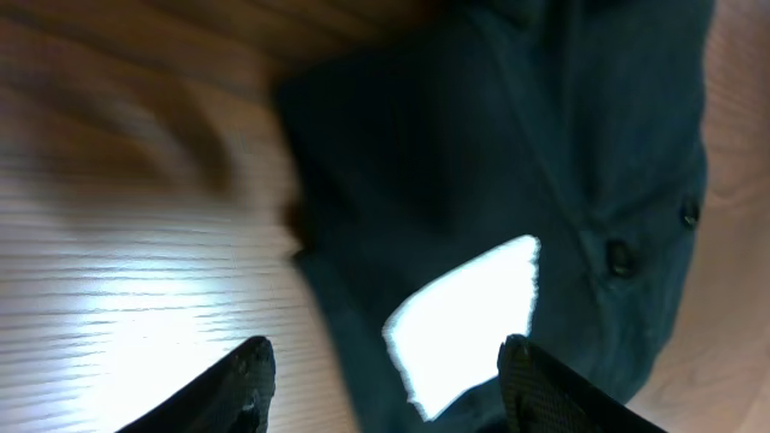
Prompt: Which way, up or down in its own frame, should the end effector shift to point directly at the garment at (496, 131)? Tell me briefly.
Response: Move up.

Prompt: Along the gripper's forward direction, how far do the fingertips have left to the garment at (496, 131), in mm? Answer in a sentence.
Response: For the fingertips to be even with the garment at (496, 131), the arm must advance 67 mm.

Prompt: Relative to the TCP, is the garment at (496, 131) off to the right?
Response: Yes.

